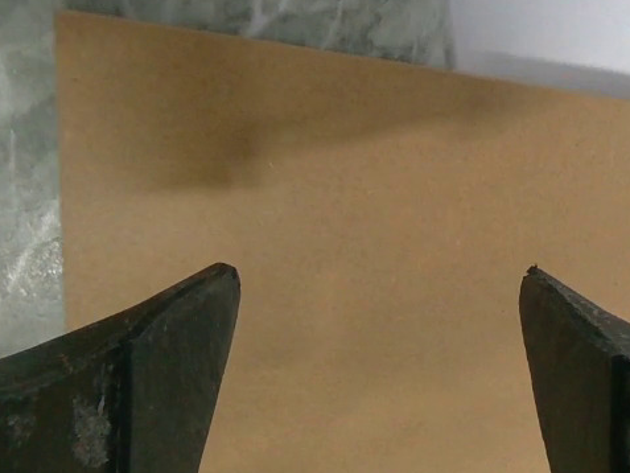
<question>distance camera the brown backing board at (435, 258)
I need it in inches.</question>
<answer>8.2 inches.</answer>
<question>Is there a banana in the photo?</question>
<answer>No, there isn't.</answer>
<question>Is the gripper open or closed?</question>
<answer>The gripper is open, with a wide gap between its fingers.</answer>
<question>What's the spatial distance between the surface at (546, 416) and the brown backing board at (435, 258) in inches?</question>
<answer>3.8 inches.</answer>
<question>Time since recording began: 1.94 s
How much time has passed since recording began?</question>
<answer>1.94 s</answer>
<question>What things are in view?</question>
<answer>A flat brown sheet, a mottled grey-green surface, a pale area in the top right corner, and two dark gripper fingers.</answer>
